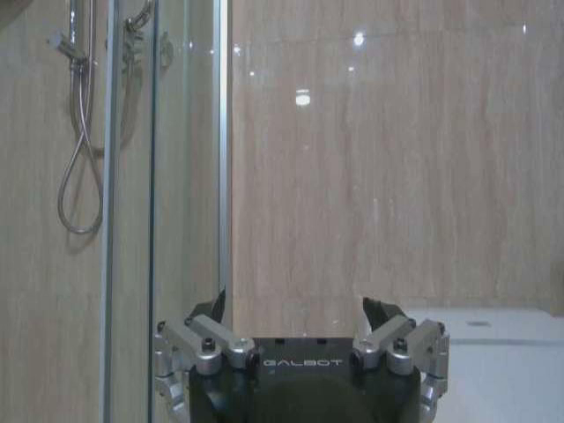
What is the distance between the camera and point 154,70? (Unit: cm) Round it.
48
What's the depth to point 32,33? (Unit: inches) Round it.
38
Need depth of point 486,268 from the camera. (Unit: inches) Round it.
30
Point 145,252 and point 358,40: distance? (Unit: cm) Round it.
77
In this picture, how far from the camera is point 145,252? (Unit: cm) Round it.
44
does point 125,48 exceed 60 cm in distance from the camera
no
